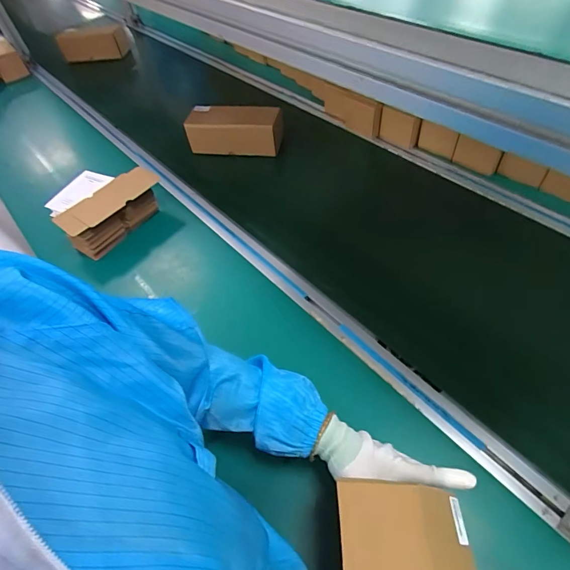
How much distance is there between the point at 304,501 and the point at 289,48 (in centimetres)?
51.8

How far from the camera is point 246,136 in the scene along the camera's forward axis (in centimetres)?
88.9

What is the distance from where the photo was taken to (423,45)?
27.3 cm

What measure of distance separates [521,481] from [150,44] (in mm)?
1895

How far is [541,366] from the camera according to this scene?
84.5 cm

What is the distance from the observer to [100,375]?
0.23m

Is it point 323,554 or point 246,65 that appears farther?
point 246,65

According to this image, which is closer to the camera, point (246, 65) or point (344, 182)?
point (344, 182)

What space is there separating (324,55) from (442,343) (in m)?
0.81

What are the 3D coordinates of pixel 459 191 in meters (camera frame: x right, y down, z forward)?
(0.368, -0.198, 0.788)

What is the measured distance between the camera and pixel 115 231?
0.76 m

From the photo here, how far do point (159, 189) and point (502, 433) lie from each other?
0.81 metres

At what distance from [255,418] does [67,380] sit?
0.714 feet

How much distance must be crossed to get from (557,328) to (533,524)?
50.4 cm

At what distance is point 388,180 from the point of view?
34.68 inches

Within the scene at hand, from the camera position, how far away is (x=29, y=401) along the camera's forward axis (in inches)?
8.18

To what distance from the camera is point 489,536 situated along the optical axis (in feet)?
1.48

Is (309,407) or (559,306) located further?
(559,306)

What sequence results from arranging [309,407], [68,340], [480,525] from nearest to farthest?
[68,340] < [309,407] < [480,525]

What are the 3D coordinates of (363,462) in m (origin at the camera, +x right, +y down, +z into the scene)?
(0.082, 0.184, 0.388)

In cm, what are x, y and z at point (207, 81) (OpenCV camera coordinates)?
(-30.8, -81.3, 149.0)

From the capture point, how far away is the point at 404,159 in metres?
0.88

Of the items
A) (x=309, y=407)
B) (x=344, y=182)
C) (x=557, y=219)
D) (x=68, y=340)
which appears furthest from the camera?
(x=344, y=182)
